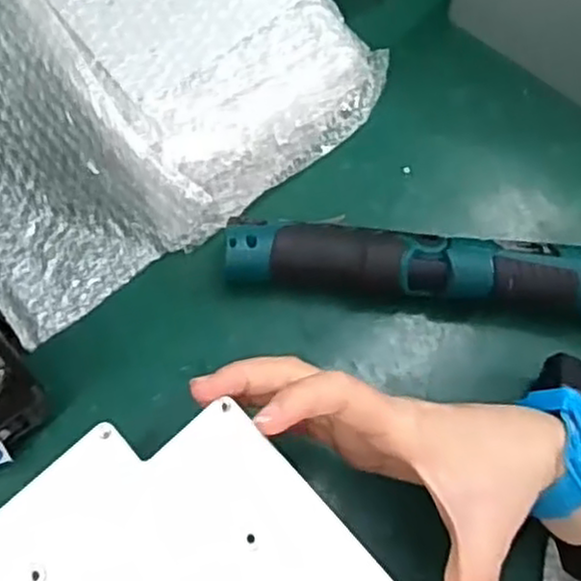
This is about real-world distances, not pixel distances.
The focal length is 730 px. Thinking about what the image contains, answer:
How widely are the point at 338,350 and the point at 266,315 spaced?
0.046 metres

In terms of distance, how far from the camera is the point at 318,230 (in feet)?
1.350

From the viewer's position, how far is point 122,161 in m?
0.405

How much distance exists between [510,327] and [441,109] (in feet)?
0.504

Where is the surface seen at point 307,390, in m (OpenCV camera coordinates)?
(0.006, 0.035, 0.280)

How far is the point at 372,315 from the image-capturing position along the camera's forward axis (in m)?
0.435

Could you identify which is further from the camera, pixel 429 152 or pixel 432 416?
pixel 429 152

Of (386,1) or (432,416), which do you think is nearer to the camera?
(432,416)

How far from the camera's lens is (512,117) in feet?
1.600

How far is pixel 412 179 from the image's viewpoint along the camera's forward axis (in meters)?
0.467

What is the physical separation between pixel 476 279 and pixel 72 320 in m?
0.229

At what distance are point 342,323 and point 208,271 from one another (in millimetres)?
85

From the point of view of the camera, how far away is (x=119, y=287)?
431 mm

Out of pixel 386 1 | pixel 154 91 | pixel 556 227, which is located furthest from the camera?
pixel 386 1

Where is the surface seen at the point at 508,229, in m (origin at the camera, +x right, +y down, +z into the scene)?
(0.137, -0.041, 0.461)

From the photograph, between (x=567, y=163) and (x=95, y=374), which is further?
(x=567, y=163)

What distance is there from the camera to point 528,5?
0.459m

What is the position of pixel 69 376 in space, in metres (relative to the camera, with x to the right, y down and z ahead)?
(-0.123, 0.045, 0.415)

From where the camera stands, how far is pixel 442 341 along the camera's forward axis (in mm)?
434

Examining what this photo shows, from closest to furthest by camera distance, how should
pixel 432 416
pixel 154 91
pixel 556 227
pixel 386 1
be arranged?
pixel 432 416 → pixel 154 91 → pixel 556 227 → pixel 386 1

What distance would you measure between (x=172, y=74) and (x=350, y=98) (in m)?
0.121

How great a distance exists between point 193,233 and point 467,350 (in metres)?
0.175

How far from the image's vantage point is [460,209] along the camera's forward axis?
1.526ft
